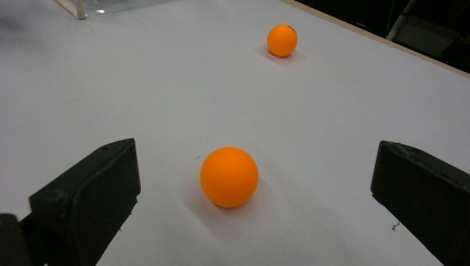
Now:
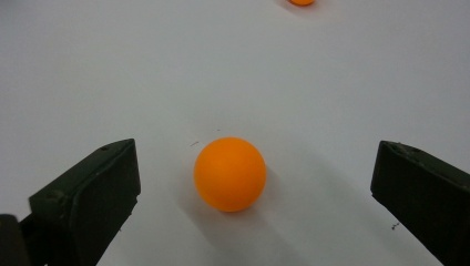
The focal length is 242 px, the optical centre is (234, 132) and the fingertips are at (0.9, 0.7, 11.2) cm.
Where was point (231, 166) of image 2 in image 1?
[232, 166]
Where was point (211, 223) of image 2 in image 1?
[213, 219]
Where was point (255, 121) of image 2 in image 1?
[247, 142]
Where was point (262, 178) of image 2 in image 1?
[256, 178]
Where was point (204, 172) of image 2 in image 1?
[209, 174]
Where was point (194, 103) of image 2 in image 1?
[195, 127]
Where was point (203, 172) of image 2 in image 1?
[208, 174]
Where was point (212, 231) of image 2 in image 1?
[214, 226]
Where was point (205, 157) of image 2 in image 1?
[209, 163]
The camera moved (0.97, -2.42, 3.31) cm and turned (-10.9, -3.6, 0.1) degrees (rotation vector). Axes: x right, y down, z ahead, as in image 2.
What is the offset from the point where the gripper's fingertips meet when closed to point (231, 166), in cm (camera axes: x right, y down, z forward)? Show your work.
In image 1: (232, 166)
Lens distortion: small
Without the rotation = (232, 166) rotated by (10.9, 3.6, -0.1) degrees = (247, 120)
Shift in y = 120 - 166 = -46 px
Pixels from centre = 120 - 132 = -12 px
Depth = (focal length * move down - pixels from centre * move ahead) / shift = (242 * (-2.42) - (-12) * 3.31) / (-46) = (-585.64 - (-39.72)) / (-46) = -545.92 / (-46) = 11.9 cm
Right of the camera = (x - centre x) * depth / focal length = (231 - 234) * 11.9 / 242 = -0.1 cm
Down from the camera = (y - centre y) * depth / focal length = (166 - 132) * 11.9 / 242 = 1.7 cm
From the fingertips = (right, down, depth) - fingertips = (-0.1, 1.7, 11.9) - (0.9, 0.7, 11.2) = (-1.0, 1.0, 0.7) cm
Is that point where the fingertips would close? maybe
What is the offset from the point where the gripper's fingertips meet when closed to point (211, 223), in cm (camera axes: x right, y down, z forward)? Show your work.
In image 1: (213, 219)
Lens distortion: small
Without the rotation = (213, 219) rotated by (10.9, 3.6, -0.1) degrees = (229, 170)
Shift in y = 170 - 223 = -53 px
Pixels from centre = 170 - 132 = 38 px
Depth = (focal length * move down - pixels from centre * move ahead) / shift = (242 * (-2.42) - 38 * 3.31) / (-53) = (-585.64 - 125.78) / (-53) = -711.42 / (-53) = 13.4 cm
Right of the camera = (x - centre x) * depth / focal length = (211 - 234) * 13.4 / 242 = -1.3 cm
Down from the camera = (y - centre y) * depth / focal length = (223 - 132) * 13.4 / 242 = 5.0 cm
From the fingertips = (right, down, depth) - fingertips = (-1.3, 5.0, 13.4) - (0.9, 0.7, 11.2) = (-2.2, 4.3, 2.2) cm
Is that point where the fingertips would close? no
